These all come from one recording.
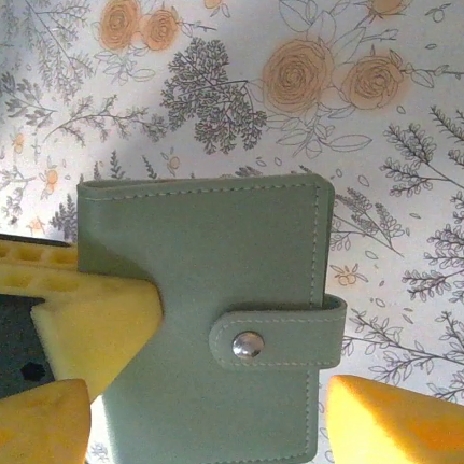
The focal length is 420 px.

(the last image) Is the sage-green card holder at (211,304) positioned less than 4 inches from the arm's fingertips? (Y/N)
Y
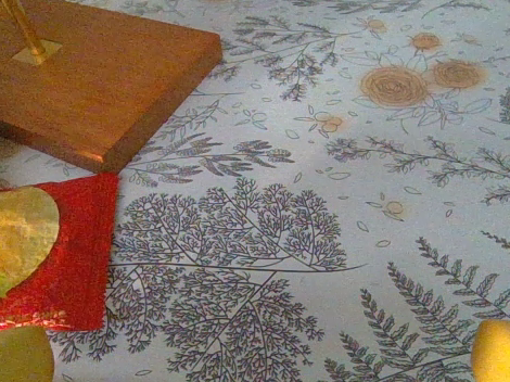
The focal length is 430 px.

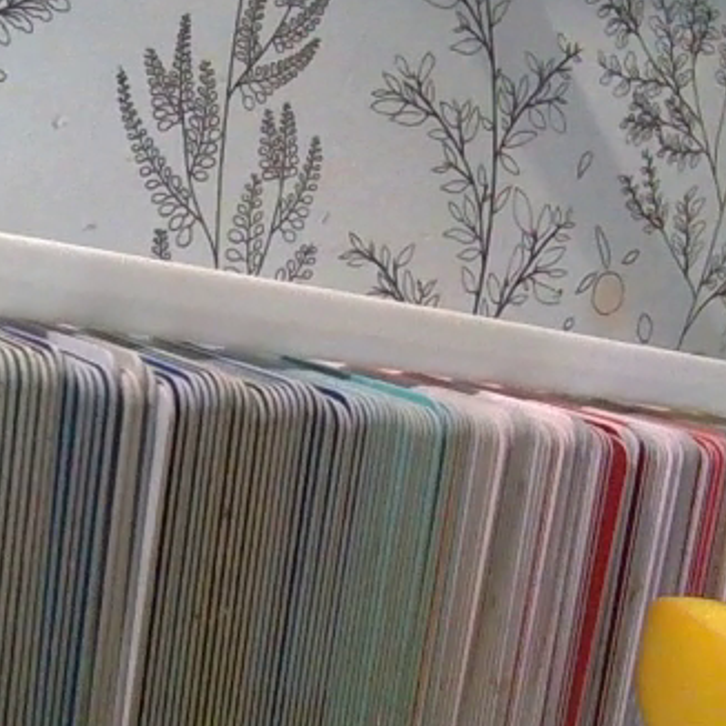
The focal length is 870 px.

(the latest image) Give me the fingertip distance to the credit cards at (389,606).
Roughly 0.5 inches.
